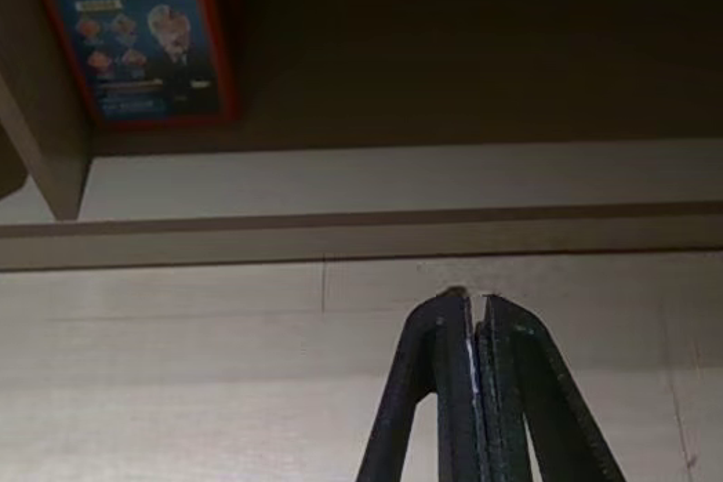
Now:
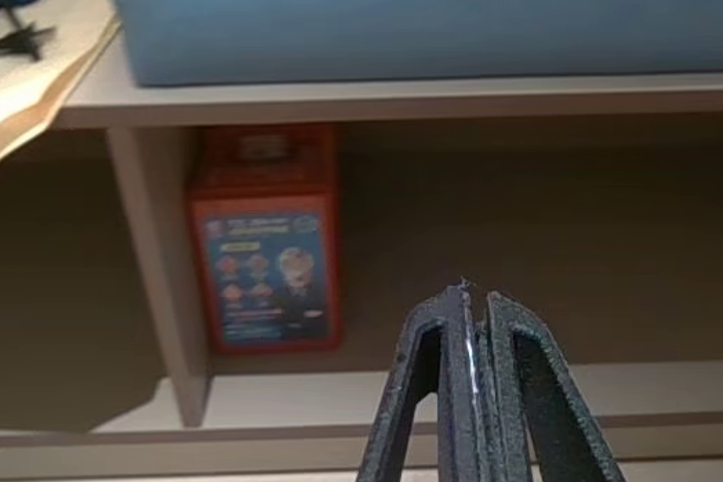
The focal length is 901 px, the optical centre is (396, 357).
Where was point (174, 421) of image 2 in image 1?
[48, 214]
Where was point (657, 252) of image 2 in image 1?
out of view
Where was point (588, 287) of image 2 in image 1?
[534, 46]
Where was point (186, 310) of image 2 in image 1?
[40, 85]
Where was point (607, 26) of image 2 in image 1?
out of view
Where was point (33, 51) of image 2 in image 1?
out of view
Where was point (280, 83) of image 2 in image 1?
out of view
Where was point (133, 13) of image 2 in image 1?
out of view
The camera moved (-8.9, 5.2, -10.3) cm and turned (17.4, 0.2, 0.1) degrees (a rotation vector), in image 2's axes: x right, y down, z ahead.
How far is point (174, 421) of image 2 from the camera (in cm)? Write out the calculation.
Match in image 1: (48, 214)
Lens distortion: small
With the camera's turn undone = (48, 214) rotated by (-17.4, -0.2, -0.1) degrees = (45, 490)
Disparity in x = 45 - 174 = -129 px
Pixels from centre = 45 - 396 = -351 px
Depth = (focal length * move right - pixels from centre * move ahead) / disparity = (901 * (-8.9) - (-351) * (-10.3)) / (-129) = (-8018.9 - 3615.3) / (-129) = -11634.2 / (-129) = 90.2 cm
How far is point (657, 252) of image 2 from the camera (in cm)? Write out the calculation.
Match in image 1: out of view, so can't triangulate
Depth ~ 107.2 cm
